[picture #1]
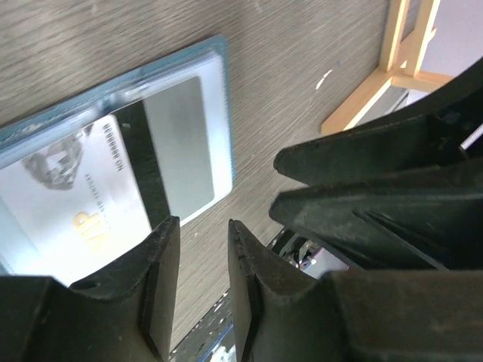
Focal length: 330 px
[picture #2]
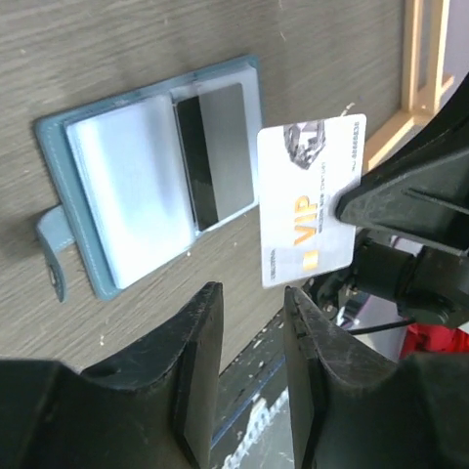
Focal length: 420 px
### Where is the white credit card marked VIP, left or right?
right

